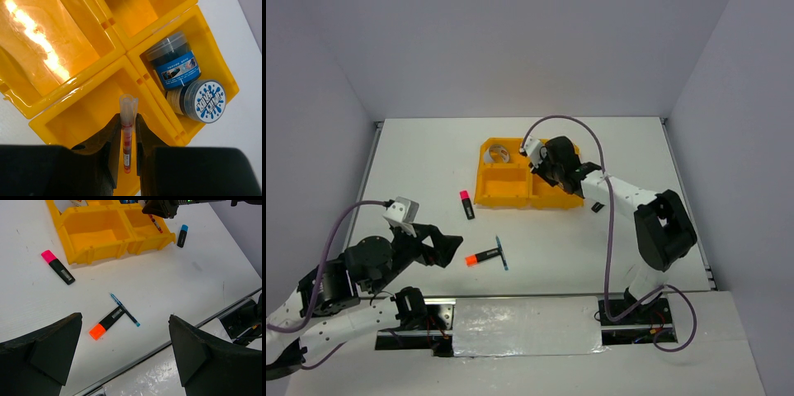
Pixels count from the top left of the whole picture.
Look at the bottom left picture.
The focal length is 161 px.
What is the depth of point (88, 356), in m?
0.367
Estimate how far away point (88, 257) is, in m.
0.414
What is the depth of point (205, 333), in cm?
9.7
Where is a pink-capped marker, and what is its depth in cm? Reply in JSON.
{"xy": [57, 266], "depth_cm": 40.3}
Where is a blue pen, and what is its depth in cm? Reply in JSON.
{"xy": [129, 315], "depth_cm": 42.8}
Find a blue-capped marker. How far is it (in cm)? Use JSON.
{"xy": [182, 235], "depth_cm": 59.2}
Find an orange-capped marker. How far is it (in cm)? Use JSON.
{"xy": [107, 322], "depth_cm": 39.4}
